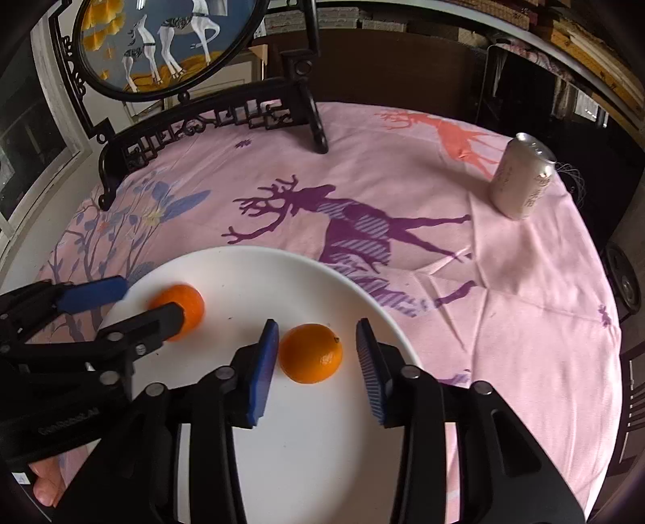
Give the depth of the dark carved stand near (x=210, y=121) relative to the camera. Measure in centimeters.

30.8 centimeters.

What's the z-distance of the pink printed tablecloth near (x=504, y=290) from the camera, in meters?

0.166 meters.

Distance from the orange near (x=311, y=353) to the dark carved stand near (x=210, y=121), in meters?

0.359 meters.

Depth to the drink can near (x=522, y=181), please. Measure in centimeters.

18.3 centimeters.

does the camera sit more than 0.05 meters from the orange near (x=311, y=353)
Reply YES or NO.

YES.

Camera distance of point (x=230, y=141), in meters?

0.347 meters.

